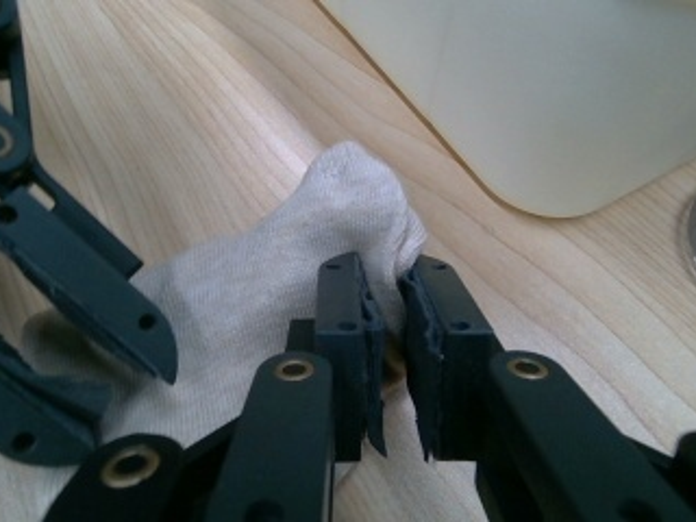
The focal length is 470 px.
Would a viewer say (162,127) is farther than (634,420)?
Yes

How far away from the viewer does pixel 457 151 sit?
0.513 feet

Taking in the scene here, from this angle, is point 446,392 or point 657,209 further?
point 657,209

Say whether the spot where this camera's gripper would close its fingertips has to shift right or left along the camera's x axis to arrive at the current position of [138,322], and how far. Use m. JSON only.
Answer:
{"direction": "left", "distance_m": 0.044}

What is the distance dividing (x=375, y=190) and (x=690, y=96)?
0.08 metres

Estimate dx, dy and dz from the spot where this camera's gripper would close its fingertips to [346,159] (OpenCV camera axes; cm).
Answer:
(-0.7, -2.7, -1.8)

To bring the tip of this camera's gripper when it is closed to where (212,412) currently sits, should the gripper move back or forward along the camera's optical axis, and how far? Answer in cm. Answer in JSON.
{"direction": "back", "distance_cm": 3.3}

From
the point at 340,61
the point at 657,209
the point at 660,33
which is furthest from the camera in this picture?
the point at 340,61

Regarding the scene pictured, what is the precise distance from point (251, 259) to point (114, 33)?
0.497ft

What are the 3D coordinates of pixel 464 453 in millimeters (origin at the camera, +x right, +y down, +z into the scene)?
(17, 28, 70)

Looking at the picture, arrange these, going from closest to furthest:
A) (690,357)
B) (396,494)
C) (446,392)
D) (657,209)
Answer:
(446,392), (396,494), (690,357), (657,209)

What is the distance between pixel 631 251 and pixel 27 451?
0.523ft

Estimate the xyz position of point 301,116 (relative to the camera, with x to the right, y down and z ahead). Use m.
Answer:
(-0.017, -0.051, 0.167)

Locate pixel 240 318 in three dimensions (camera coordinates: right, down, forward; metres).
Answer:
(-0.019, 0.010, 0.083)

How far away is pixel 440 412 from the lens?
68mm

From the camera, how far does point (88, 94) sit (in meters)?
0.17

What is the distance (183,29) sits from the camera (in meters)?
0.19

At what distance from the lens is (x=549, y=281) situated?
0.457 feet

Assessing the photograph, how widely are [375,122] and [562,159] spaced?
0.221 feet

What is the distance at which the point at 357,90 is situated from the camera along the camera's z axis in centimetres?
17.6

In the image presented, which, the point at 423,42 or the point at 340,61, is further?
the point at 340,61

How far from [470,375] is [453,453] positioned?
0.01 meters

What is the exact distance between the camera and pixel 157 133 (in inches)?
6.24

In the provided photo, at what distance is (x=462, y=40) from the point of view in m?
0.13

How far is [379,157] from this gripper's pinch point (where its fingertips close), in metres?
0.06

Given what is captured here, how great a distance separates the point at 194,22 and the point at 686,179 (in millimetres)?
193

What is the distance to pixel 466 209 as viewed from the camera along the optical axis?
0.15 m
